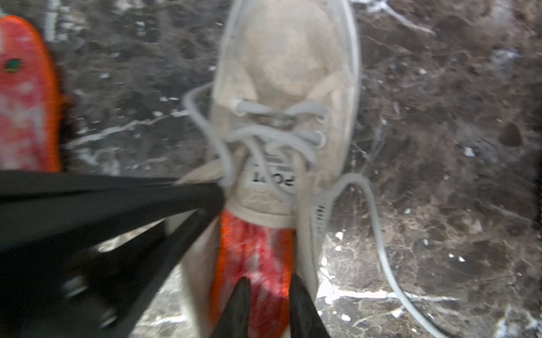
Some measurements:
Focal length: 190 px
Current distance from fingertips to the orange insole located at (x=255, y=251) in cm?

2.4 centimetres

